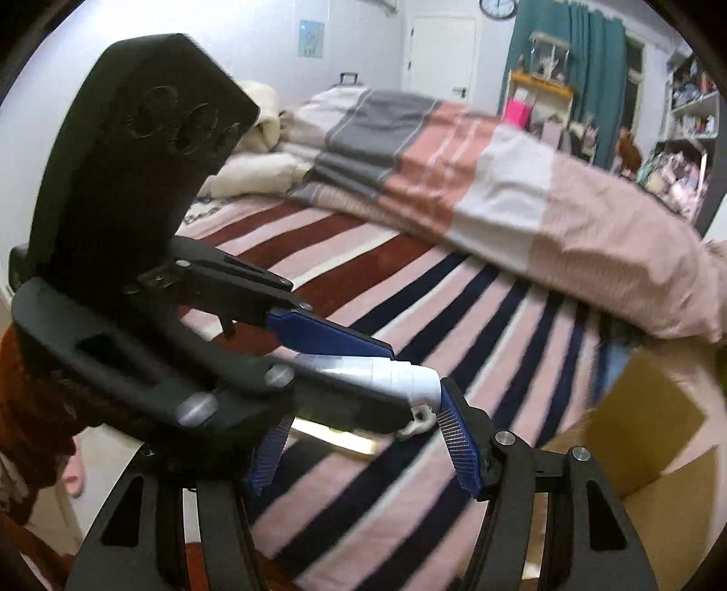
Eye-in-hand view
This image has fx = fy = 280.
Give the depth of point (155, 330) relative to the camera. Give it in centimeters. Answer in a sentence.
The camera is separated from point (155, 330) by 6.3 cm.
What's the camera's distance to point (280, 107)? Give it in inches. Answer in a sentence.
Point (280, 107) appears at a camera distance of 25.2 in.
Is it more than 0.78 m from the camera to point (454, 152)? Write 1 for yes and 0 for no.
0
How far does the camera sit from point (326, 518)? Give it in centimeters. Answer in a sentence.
The z-distance from the camera to point (326, 518) is 20.0 cm.
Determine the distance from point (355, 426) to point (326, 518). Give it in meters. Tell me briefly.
Straight-line distance, point (355, 426) to point (326, 518): 0.186 m.
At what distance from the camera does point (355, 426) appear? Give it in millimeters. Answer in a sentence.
The camera sees point (355, 426) at a depth of 89 mm.
